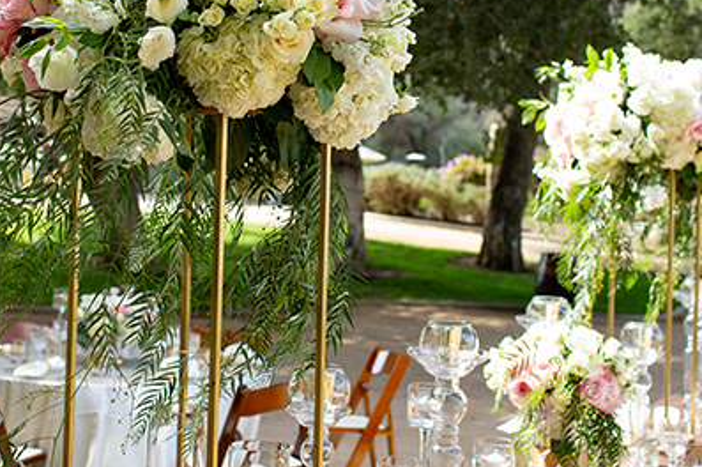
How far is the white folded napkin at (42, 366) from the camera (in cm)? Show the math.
Edges: (13, 371), (65, 366)
Actual span ≈ 24.7 cm
Span in the image = √((65 − 13)² + (371 − 366)²) = 52 px
Focal length ≈ 1110 px
Distance from the camera = focal length × actual span ÷ span in the image = 1110 × 24.7 ÷ 52 = 527.2 cm
